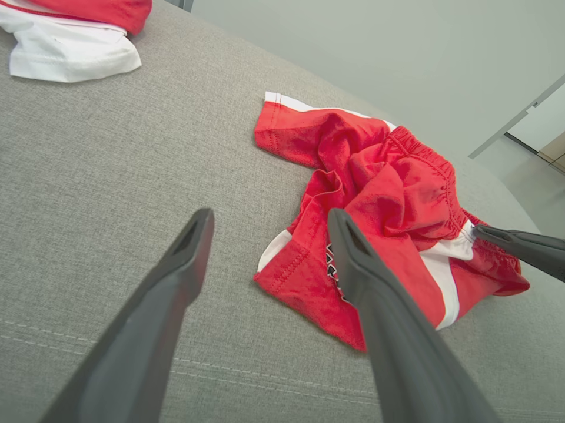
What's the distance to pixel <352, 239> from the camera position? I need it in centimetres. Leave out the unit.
8.7
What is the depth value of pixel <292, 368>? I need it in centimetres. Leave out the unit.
18.3
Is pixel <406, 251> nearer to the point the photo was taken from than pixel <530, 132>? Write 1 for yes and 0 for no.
1
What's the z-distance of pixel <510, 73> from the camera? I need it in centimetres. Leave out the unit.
72.1
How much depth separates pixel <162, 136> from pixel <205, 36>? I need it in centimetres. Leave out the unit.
13.0
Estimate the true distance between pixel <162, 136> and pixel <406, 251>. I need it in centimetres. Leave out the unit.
19.4
